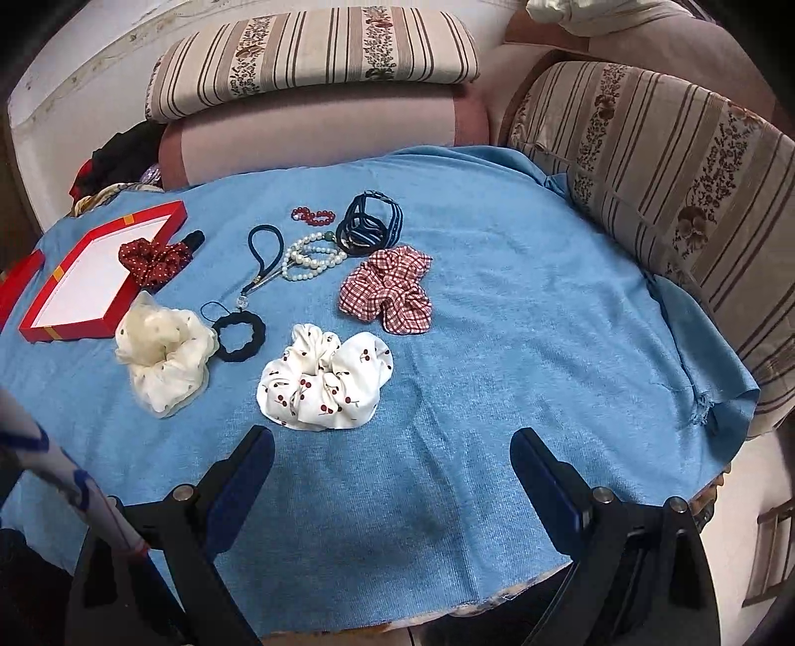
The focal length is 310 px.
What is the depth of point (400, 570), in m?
0.140
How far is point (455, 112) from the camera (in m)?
0.522
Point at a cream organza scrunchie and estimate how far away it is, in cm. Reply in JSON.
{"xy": [163, 350], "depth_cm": 18.2}
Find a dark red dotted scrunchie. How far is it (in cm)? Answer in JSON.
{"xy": [153, 257], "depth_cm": 27.1}
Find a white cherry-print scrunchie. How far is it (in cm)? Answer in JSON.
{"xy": [326, 381], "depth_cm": 17.7}
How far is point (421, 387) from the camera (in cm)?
21.2
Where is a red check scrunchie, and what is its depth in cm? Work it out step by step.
Position in the image: (388, 290)
Edge pixels: (340, 290), (424, 290)
Span in pixels = 424 − 340 = 84 px
Real span ≈ 6.9 cm
Distance from the camera = focal length × real span / span in pixels = 310 × 6.9 / 84 = 25.5 cm
